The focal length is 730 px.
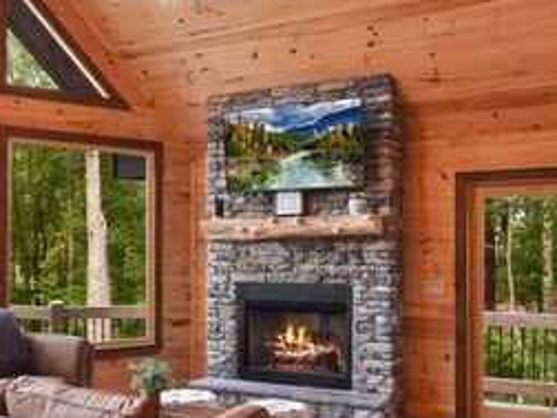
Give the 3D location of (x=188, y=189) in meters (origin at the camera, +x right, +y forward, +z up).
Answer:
(-0.92, 7.34, 0.19)

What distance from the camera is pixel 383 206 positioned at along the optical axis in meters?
6.21

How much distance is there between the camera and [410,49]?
19.6ft

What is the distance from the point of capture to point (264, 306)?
6604 mm

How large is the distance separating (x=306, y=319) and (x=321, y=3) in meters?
2.62

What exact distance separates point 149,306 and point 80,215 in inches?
85.0

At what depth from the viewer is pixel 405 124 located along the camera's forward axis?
6.52 m

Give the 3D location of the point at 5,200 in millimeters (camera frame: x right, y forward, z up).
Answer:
(-2345, 5995, 82)

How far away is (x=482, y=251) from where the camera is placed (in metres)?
6.43

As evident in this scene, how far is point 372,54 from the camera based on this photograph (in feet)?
20.1

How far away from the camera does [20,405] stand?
2418 millimetres

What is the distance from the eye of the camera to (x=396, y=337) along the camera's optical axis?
6.23m

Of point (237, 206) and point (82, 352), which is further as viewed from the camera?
point (237, 206)

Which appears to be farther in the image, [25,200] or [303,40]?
[25,200]

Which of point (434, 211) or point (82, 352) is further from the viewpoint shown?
point (434, 211)

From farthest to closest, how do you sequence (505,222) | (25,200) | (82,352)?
(25,200), (505,222), (82,352)

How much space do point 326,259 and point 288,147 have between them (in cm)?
102

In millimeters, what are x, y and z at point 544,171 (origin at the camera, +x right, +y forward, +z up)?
(2022, 6172, 264)

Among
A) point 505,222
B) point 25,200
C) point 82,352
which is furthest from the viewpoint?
point 25,200

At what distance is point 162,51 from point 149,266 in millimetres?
2019

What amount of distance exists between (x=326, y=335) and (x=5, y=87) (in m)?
3.51

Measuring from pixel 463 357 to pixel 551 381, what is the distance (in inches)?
26.6

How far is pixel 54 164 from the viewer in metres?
8.50
